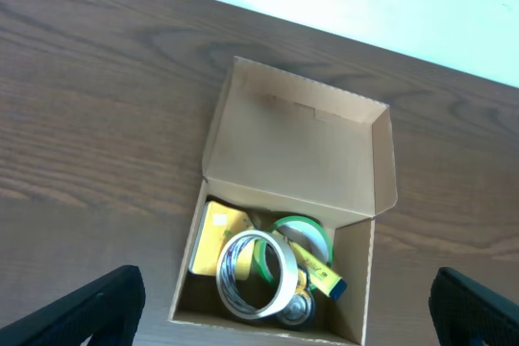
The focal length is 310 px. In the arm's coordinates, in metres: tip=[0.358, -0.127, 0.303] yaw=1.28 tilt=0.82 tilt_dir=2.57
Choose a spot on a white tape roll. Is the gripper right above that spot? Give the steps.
White tape roll: at (238, 307)
Going straight down, the gripper lands at: (212, 277)
Error right in the picture ≈ 0.029 m
Error up in the picture ≈ -0.029 m
Picture right, in the arm's axes = (cos(yaw), sin(yaw)) = (cos(1.28), sin(1.28)) = (0.287, 0.958)
Picture up, in the arm's axes = (-sin(yaw), cos(yaw)) = (-0.958, 0.287)
Move = error right × picture right + error up × picture up = 0.029 × (0.287, 0.958) + (-0.029) × (-0.958, 0.287) = (0.036, 0.019) m
Target = tip + move = (0.358, -0.127) + (0.036, 0.019) = (0.394, -0.108) m
Length of the move = √(0.036² + 0.019²) = 0.041 m
Lined up (within 0.02 m)? 0.041 ≥ 0.02, so no
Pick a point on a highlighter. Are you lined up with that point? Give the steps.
Highlighter: at (328, 282)
Going straight down, the gripper lands at: (212, 277)
Error right in the picture ≈ 0.123 m
Error up in the picture ≈ -0.004 m
Picture right, in the arm's axes = (cos(yaw), sin(yaw)) = (cos(1.28), sin(1.28)) = (0.287, 0.958)
Picture up, in the arm's axes = (-sin(yaw), cos(yaw)) = (-0.958, 0.287)
Move = error right × picture right + error up × picture up = 0.123 × (0.287, 0.958) + (-0.004) × (-0.958, 0.287) = (0.039, 0.117) m
Target = tip + move = (0.358, -0.127) + (0.039, 0.117) = (0.397, -0.010) m
Length of the move = √(0.039² + 0.117²) = 0.123 m
Lined up (within 0.02 m)? 0.123 ≥ 0.02, so no
